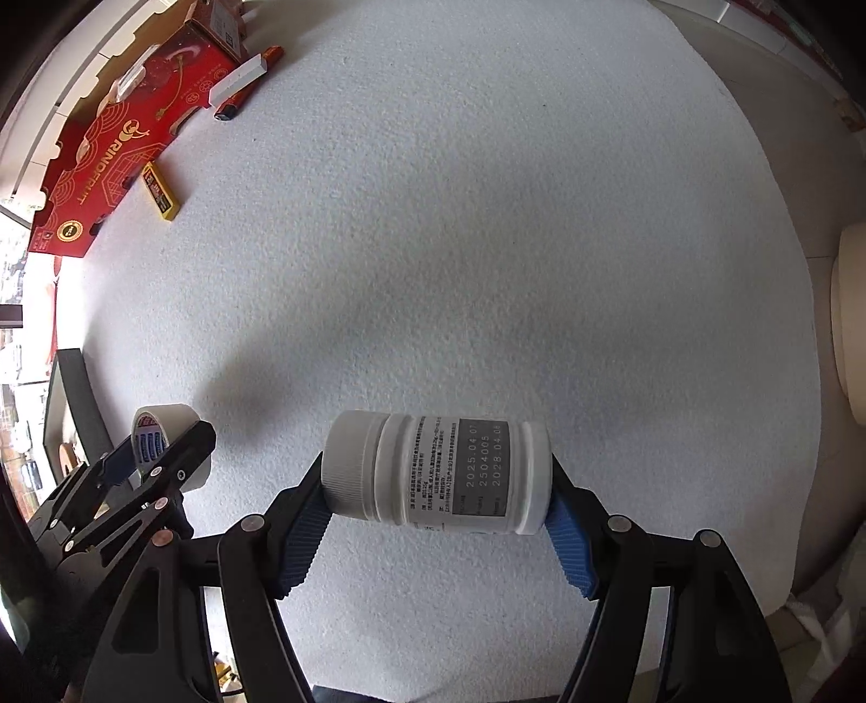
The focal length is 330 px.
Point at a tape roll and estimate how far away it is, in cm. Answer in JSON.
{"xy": [157, 425], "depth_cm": 13.5}
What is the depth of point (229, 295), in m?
0.165
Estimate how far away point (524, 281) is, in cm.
14.4
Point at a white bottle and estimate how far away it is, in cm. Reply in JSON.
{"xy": [455, 474], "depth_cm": 9.5}
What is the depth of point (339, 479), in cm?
9.7
